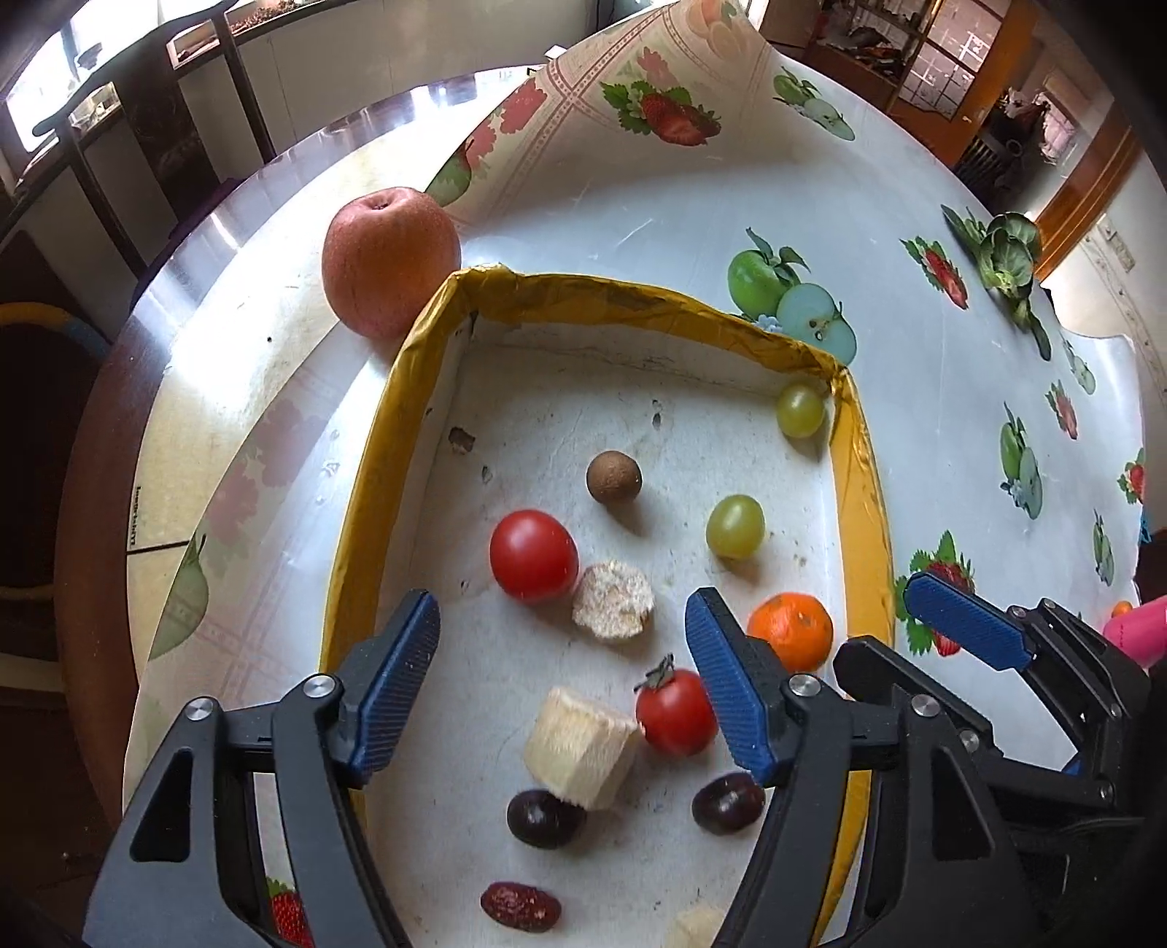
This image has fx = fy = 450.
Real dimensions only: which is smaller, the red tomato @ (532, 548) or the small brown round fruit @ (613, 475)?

The small brown round fruit.

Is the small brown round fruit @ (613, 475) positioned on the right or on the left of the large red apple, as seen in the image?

Right.

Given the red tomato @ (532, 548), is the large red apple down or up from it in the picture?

Up.

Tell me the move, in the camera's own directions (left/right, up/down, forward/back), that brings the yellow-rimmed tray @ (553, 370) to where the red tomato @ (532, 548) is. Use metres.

Left 0.006 m, down 0.071 m and back 0.051 m.

